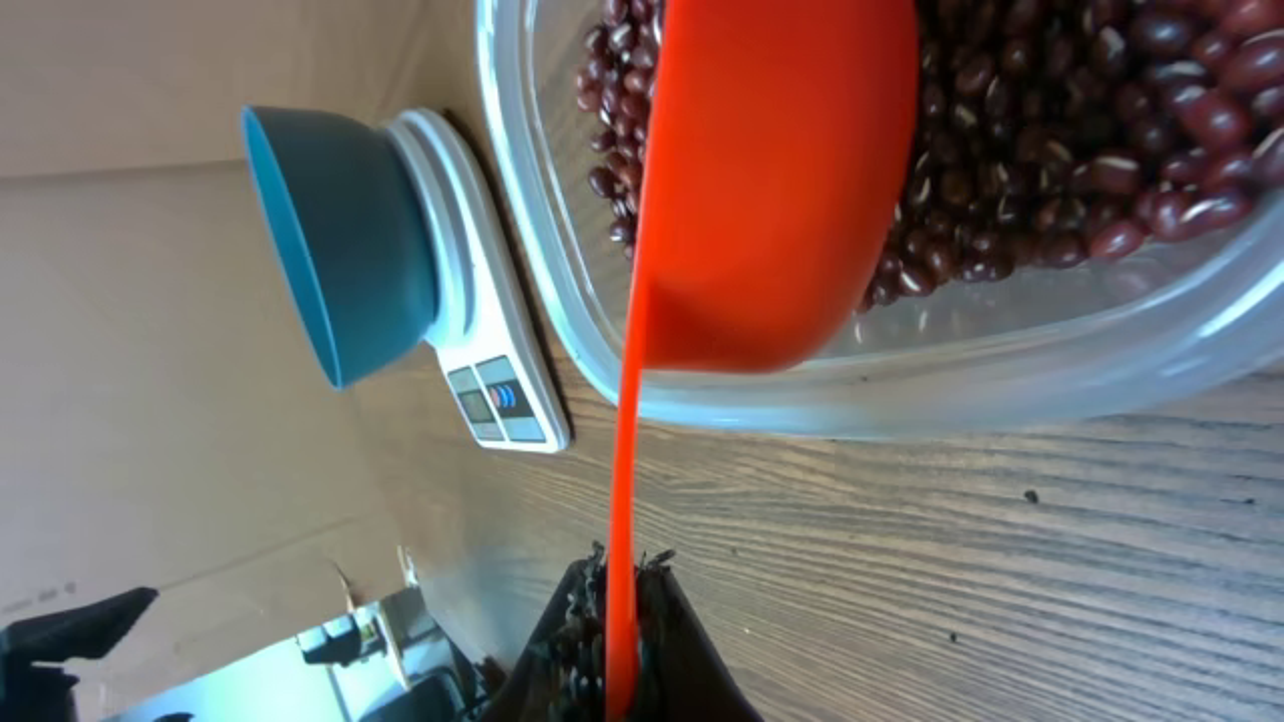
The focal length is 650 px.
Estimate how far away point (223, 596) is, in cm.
100.9
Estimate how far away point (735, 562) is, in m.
0.27
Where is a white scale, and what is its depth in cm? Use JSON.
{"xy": [478, 333], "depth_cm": 39.2}
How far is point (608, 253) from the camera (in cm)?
17.2
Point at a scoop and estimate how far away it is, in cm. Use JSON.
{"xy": [787, 83], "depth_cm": 8.1}
